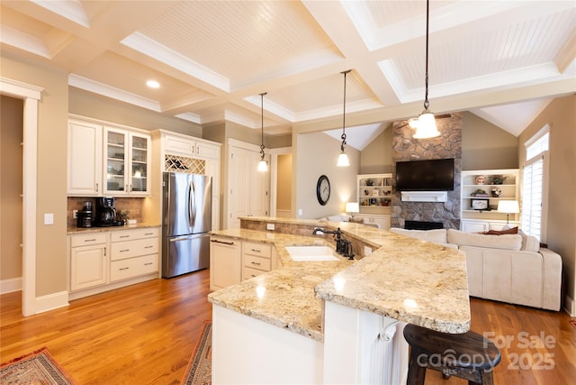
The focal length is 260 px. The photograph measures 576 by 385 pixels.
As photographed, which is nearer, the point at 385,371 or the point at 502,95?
the point at 385,371

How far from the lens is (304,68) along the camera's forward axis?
2879 millimetres

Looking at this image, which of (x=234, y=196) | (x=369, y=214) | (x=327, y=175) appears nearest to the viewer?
(x=234, y=196)

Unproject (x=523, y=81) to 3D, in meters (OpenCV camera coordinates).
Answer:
(2.75, -1.29, 3.06)

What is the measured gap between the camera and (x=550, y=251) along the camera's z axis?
339cm

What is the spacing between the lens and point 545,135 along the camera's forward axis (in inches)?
167

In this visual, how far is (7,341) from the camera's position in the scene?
234cm

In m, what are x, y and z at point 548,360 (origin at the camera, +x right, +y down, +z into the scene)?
(2.20, 1.42, 2.22)

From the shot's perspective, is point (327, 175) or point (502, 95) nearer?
point (502, 95)

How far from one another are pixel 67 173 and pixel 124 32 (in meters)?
2.10

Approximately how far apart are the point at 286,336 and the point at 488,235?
12.1 feet

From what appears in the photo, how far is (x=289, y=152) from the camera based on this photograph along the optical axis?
234 inches

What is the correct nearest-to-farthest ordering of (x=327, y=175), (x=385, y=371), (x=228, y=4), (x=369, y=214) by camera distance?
(x=385, y=371) → (x=228, y=4) → (x=327, y=175) → (x=369, y=214)

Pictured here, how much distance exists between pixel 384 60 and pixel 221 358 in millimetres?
2974

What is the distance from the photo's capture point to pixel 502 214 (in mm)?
6598

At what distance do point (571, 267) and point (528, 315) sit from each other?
760mm

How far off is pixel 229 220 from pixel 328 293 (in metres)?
4.48

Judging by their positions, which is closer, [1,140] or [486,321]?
[486,321]

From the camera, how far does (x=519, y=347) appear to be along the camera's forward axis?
2.41 m

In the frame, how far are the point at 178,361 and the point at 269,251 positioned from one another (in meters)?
1.28

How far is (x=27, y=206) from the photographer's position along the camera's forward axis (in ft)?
9.21

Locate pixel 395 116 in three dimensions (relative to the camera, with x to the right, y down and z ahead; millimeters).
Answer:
(1648, -1158, 4020)

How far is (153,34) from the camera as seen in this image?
2.46 meters
